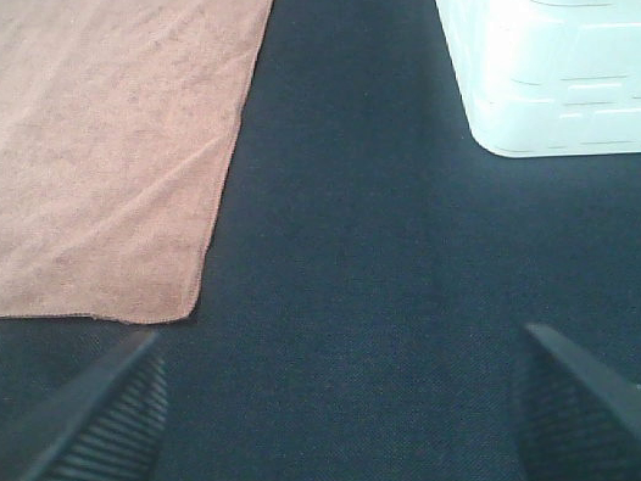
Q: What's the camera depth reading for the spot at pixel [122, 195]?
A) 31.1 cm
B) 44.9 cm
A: B
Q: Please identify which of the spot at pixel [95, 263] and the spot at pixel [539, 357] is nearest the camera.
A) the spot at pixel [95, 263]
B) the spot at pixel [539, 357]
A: B
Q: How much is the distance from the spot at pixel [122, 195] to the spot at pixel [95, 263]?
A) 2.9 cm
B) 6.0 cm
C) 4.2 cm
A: B
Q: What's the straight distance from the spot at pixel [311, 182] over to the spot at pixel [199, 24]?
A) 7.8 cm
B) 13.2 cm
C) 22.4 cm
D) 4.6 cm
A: C
